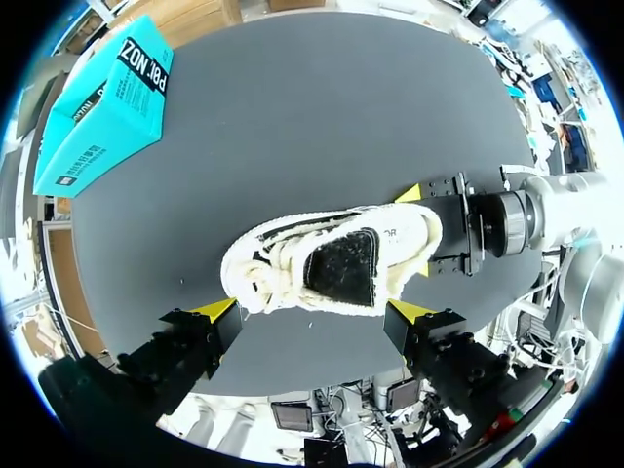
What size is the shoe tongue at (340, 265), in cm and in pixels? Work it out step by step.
Physical span: about 5.1 cm
Opposite edges: (337, 300), (343, 237)
Span in the image = sqrt((343 - 337)^2 + (300 - 237)^2) = 63 px
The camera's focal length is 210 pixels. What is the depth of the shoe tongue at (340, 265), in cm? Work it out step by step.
Depth = focal length * physical span / span in the image = 210 * 5.1 / 63 = 17.0 cm
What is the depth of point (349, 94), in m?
0.249
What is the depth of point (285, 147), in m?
0.249
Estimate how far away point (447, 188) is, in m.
0.213
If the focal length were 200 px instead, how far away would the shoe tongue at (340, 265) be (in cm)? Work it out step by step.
Depth = focal length * physical span / span in the image = 200 * 5.1 / 63 = 16.2 cm
